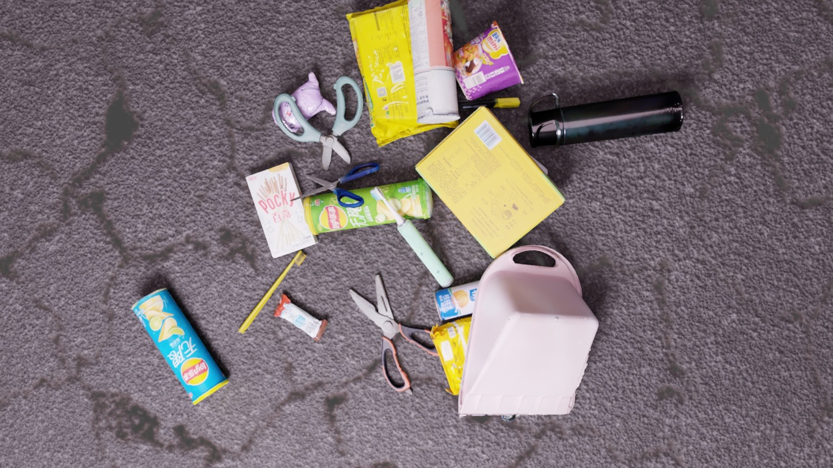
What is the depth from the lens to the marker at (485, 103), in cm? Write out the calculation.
Edges: (458, 103), (520, 102)
Physical span parallel to the image plane ≈ 10.6 cm
Span in pixels = √((520 − 458)² + (103 − 102)²) = 62 px
Focal length ≈ 600 px
Distance from the camera = focal length × physical span ÷ span in pixels = 600 × 10.6 ÷ 62 = 102.6 cm
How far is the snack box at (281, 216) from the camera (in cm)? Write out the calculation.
Edges: (268, 169), (295, 251)
Physical span parallel to the image plane ≈ 15.8 cm
Span in pixels = √((295 − 268)² + (251 − 169)²) = 86 px
Distance from the camera = focal length × physical span ÷ span in pixels = 600 × 15.8 ÷ 86 = 110.2 cm
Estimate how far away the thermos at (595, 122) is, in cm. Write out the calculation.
Edges: (527, 121), (683, 110)
Physical span parallel to the image plane ≈ 26.1 cm
Span in pixels = √((683 − 527)² + (121 − 110)²) = 156 px
Distance from the camera = focal length × physical span ÷ span in pixels = 600 × 26.1 ÷ 156 = 100.4 cm
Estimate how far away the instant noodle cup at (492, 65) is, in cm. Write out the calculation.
Edges: (494, 21), (520, 83)
Physical span parallel to the image plane ≈ 11.4 cm
Span in pixels = √((520 − 494)² + (83 − 21)²) = 67 px
Distance from the camera = focal length × physical span ÷ span in pixels = 600 × 11.4 ÷ 67 = 102.1 cm
